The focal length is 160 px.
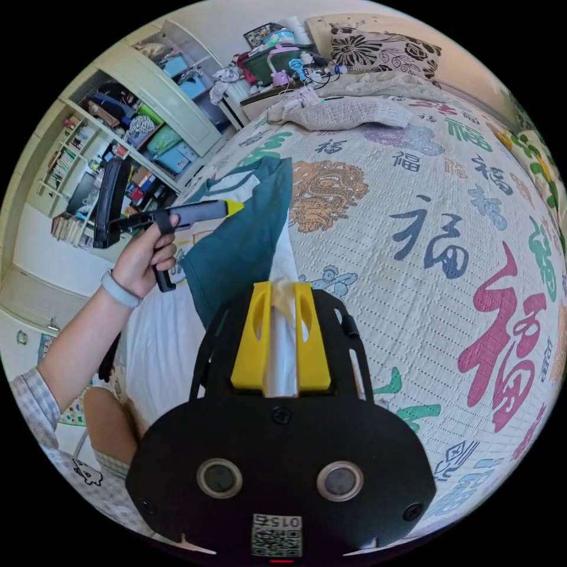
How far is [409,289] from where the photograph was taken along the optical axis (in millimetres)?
153

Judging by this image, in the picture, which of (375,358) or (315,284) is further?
(315,284)

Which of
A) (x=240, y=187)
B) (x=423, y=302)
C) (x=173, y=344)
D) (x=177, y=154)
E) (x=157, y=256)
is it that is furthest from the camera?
(x=177, y=154)

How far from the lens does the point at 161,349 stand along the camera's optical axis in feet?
0.923

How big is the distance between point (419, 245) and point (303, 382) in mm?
207

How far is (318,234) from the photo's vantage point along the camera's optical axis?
21.7 cm

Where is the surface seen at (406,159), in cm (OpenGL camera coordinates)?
(22.5, 23.3, -19.7)

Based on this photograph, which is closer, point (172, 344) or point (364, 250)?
point (364, 250)

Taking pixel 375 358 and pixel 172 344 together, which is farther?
pixel 172 344

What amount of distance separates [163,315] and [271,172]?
0.396m

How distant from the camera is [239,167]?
14.19 inches

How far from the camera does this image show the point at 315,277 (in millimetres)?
200

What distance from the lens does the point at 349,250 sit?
19.4cm

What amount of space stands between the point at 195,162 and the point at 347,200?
2.331 m

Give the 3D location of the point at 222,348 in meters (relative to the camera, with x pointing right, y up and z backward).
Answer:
(-0.029, -0.029, -0.071)

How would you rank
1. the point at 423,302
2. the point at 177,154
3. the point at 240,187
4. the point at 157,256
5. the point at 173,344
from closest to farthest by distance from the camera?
the point at 423,302 → the point at 157,256 → the point at 173,344 → the point at 240,187 → the point at 177,154

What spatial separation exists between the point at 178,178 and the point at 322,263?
240.5 cm

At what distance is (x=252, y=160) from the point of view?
35.2 centimetres

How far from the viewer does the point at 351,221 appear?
0.204m

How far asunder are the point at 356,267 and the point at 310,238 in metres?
0.074

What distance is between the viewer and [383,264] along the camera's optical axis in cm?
17.3

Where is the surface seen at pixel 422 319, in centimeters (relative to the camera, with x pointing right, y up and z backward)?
(14.7, -3.5, -13.8)
